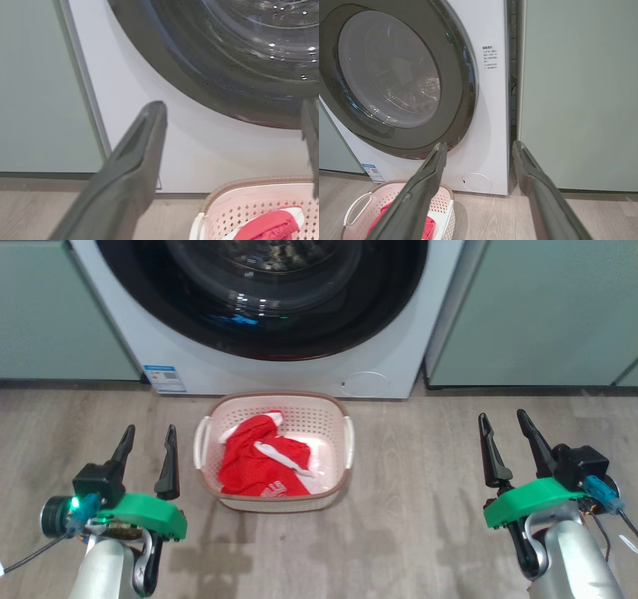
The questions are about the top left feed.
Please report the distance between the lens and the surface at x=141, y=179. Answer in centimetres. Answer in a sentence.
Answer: Seen from the camera, the surface at x=141, y=179 lies at a depth of 8.9 cm.
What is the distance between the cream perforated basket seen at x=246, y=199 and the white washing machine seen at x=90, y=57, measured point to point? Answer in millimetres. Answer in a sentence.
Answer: Measured point to point, the cream perforated basket seen at x=246, y=199 and the white washing machine seen at x=90, y=57 are 313 mm apart.
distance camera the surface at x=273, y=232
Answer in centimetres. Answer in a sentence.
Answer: The depth of the surface at x=273, y=232 is 49.7 cm.
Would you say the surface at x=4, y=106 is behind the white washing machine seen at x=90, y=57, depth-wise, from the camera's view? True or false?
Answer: true
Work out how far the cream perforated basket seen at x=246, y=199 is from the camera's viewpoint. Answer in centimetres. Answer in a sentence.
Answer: The cream perforated basket seen at x=246, y=199 sits 54.7 cm from the camera.
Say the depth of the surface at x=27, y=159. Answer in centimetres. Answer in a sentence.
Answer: In this image, the depth of the surface at x=27, y=159 is roughly 69.8 cm.
